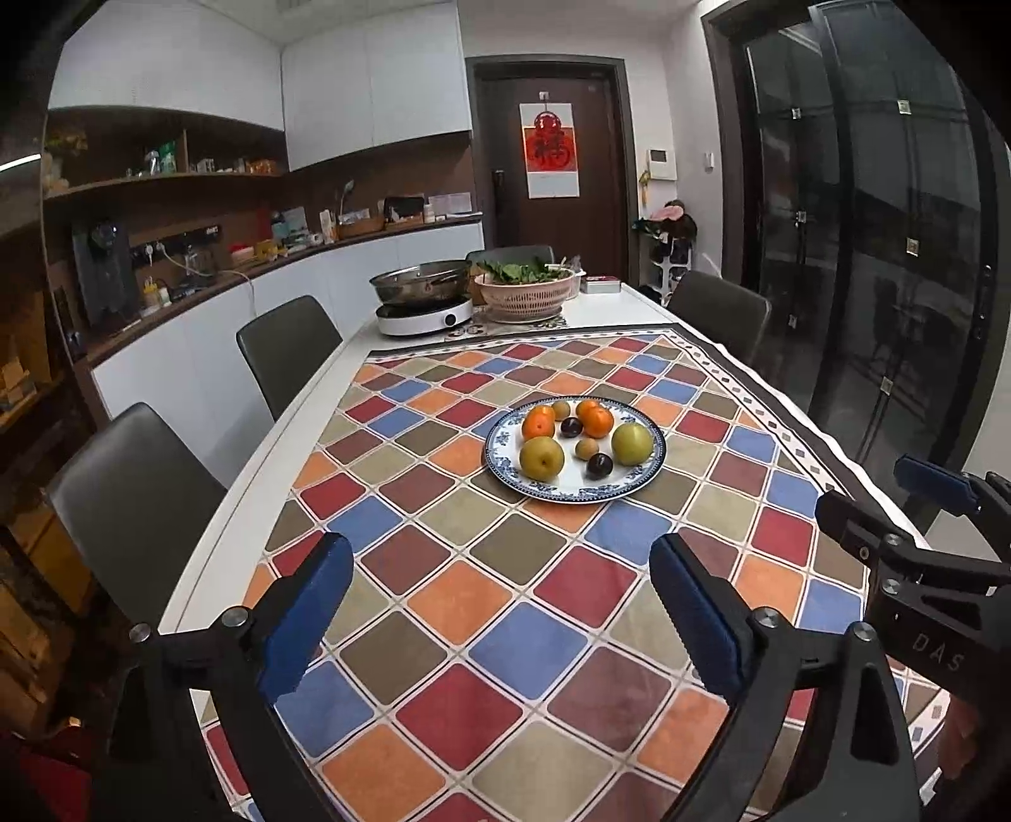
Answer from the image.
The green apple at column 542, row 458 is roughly 2 in across.
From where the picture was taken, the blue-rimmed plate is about 19 in away.
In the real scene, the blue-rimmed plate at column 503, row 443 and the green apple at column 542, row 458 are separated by 3 in, point to point.
